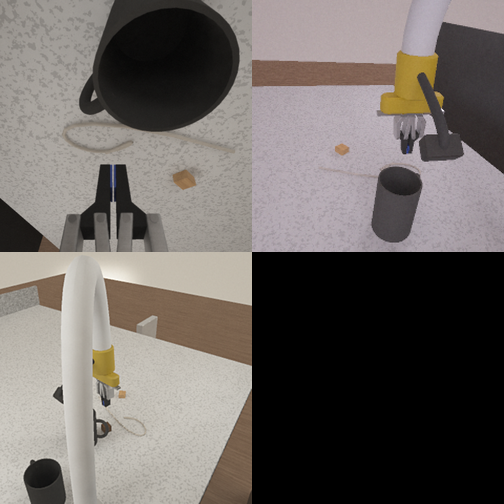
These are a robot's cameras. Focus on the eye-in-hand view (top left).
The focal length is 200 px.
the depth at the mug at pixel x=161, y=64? 19.5 cm
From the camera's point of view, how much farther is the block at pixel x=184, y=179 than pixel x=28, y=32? 13.3 cm
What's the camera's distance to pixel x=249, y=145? 29.4 cm
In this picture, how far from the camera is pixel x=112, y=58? 16.4 cm
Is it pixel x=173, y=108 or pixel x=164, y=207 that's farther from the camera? pixel x=164, y=207
